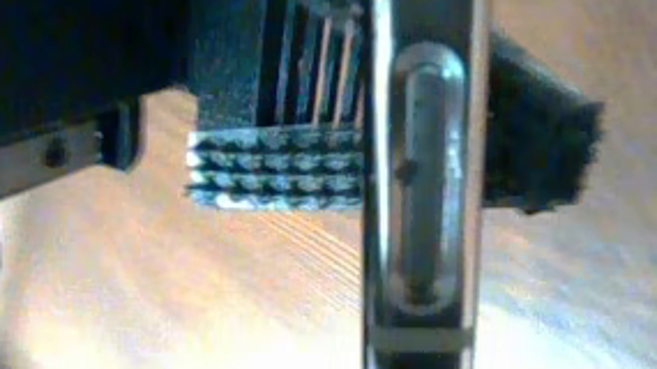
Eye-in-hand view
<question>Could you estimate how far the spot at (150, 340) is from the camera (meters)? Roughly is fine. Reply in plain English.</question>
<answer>Looking through the camera, the spot at (150, 340) is about 0.39 meters away.</answer>
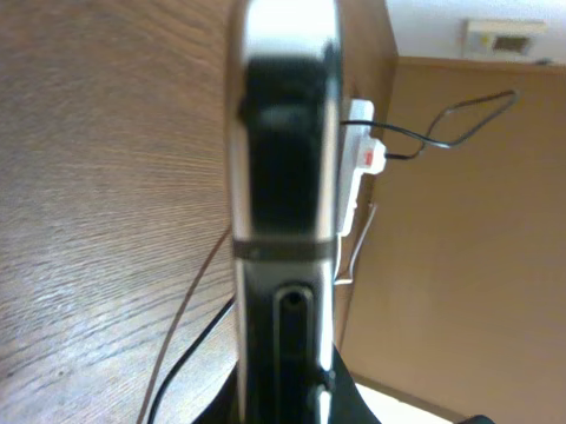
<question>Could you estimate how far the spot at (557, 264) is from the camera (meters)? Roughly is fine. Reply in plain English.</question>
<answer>Looking through the camera, the spot at (557, 264) is about 0.79 meters away.</answer>
